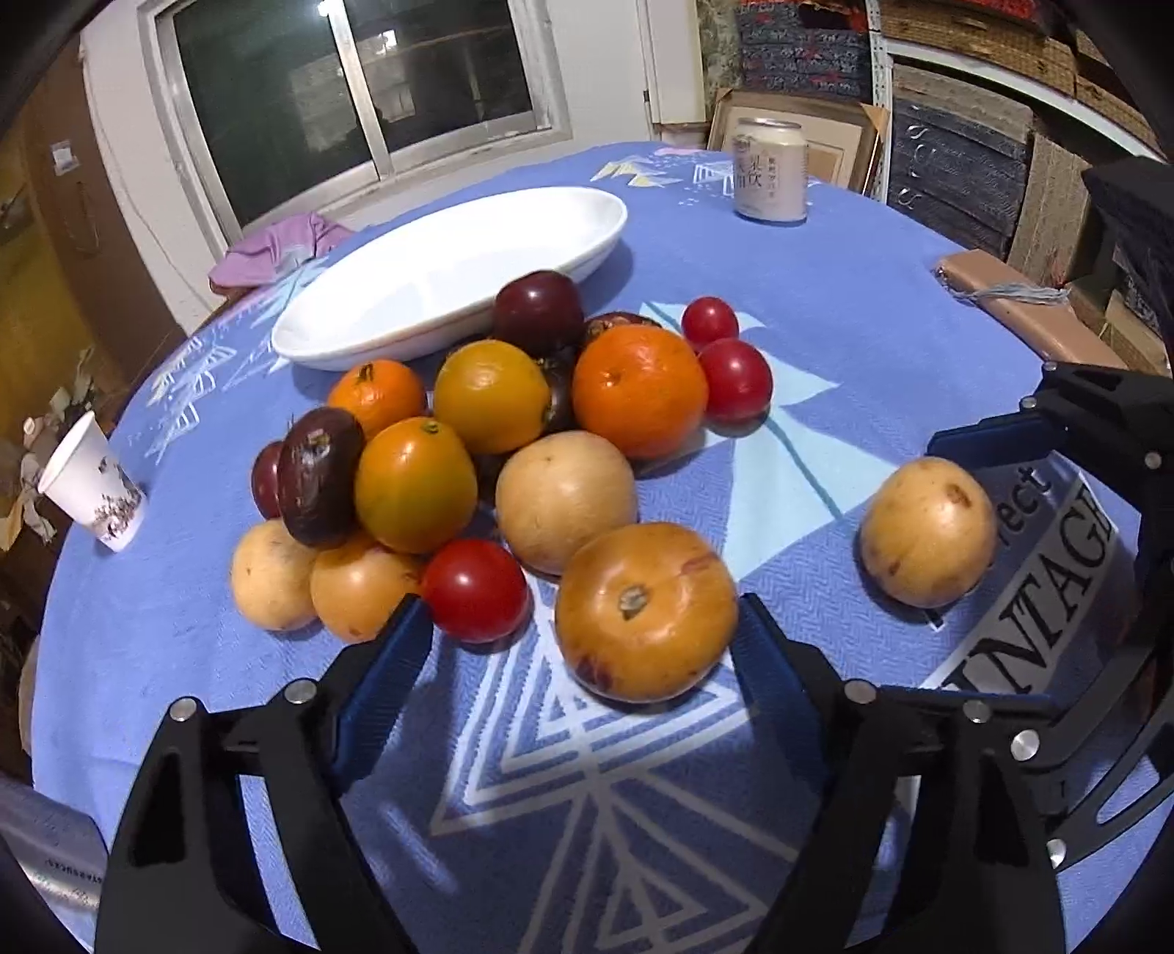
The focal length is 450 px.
**Question:** Determine whether the brownish-orange fruit at 646,610 is narrower than 0.086 m.
**Answer:** Yep

**Question:** what's the real distance the white dish at 456,257 to the brownish-orange fruit at 646,610
In meters, please.
**Answer:** About 0.335 m

